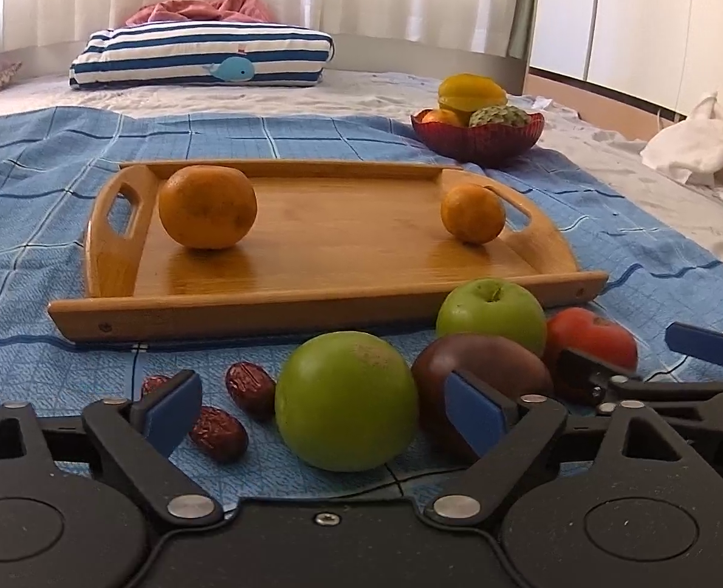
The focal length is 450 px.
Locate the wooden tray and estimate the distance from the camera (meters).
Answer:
(329, 308), 0.247 meters

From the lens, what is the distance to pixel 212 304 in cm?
22.4

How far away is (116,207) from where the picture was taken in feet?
1.07

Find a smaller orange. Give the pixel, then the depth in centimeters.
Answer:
(473,214), 34.0 centimeters

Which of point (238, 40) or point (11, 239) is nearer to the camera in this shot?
point (11, 239)

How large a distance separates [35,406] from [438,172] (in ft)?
1.48

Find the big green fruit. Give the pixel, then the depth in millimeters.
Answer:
[346, 400], 160 millimeters

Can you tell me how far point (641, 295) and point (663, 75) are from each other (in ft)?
3.60

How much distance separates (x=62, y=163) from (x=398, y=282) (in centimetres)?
41.9

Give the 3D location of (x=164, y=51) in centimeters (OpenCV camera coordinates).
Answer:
(-49.2, -60.9, 95.0)

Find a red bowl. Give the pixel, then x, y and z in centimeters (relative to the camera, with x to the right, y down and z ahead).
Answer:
(477, 141), at (17.1, -21.7, 61.5)

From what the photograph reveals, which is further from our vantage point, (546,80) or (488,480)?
(546,80)

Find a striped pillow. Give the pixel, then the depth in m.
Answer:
[200,55], 0.976 m

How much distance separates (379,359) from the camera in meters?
0.17

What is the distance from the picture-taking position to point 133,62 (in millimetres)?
940

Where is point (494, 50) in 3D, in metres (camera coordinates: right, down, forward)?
(0.586, -1.024, 1.679)

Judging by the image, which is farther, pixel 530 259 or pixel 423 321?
pixel 530 259

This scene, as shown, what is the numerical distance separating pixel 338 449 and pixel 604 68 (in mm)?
1511

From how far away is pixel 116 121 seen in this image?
54.0cm

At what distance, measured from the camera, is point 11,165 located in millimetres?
387

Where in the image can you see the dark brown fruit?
(486, 368)

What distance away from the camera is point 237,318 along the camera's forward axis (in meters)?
0.23

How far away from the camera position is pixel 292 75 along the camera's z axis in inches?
41.78
